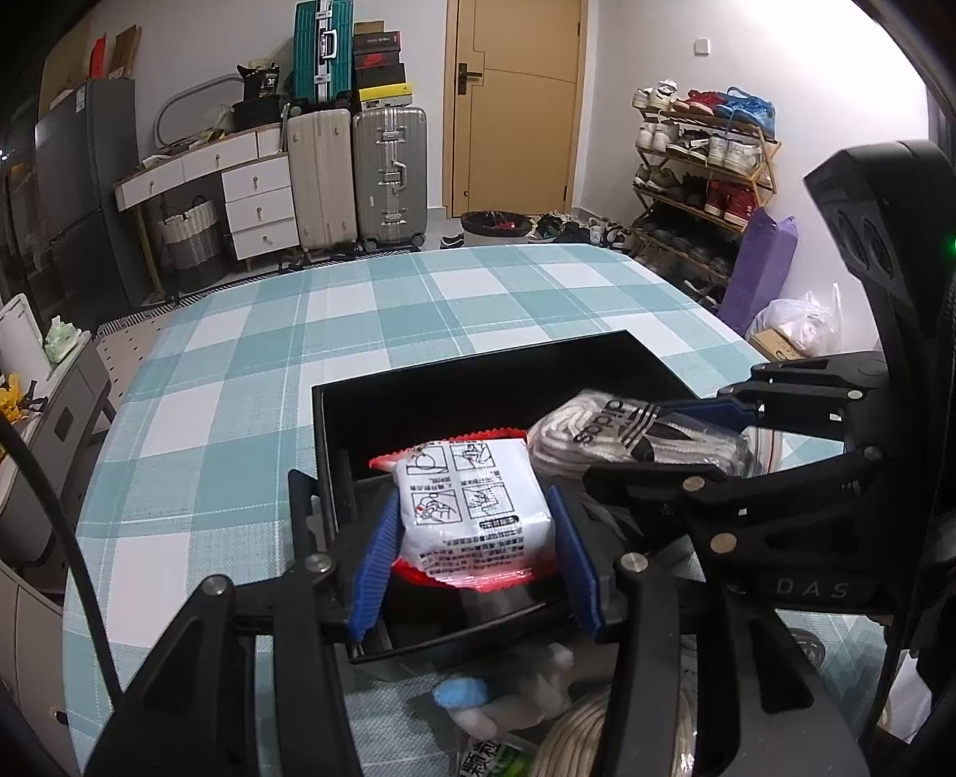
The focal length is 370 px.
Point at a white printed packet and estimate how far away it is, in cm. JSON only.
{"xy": [476, 519], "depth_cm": 10.7}
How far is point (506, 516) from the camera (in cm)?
10.8
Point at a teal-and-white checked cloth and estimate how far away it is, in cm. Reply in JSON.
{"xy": [214, 419], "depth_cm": 23.3}
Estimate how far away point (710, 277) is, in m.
1.281
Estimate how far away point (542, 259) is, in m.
0.493
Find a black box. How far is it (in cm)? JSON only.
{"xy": [426, 629], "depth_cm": 14.3}
